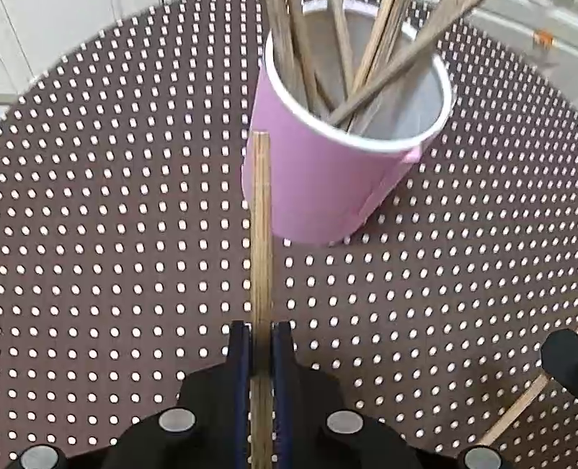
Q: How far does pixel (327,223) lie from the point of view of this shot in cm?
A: 22.3 centimeters
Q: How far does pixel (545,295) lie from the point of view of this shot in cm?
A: 26.9 centimeters
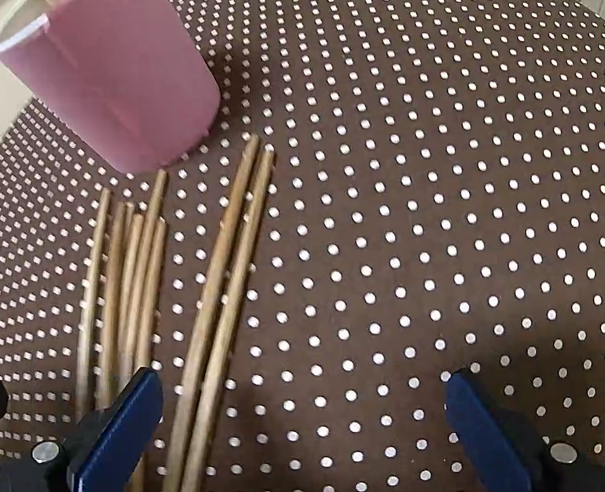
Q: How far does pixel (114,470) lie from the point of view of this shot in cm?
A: 7.1 centimeters
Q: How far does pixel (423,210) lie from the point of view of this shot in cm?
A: 15.2 centimeters
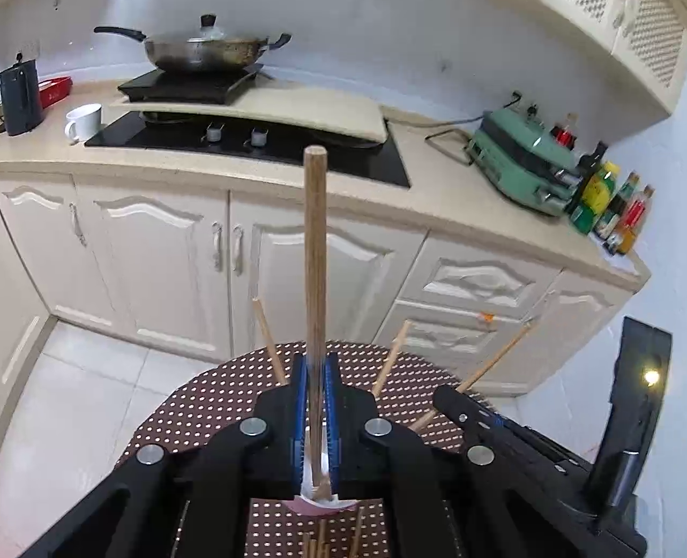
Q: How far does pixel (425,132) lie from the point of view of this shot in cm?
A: 95.4 centimeters
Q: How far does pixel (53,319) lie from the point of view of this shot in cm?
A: 92.7 centimeters
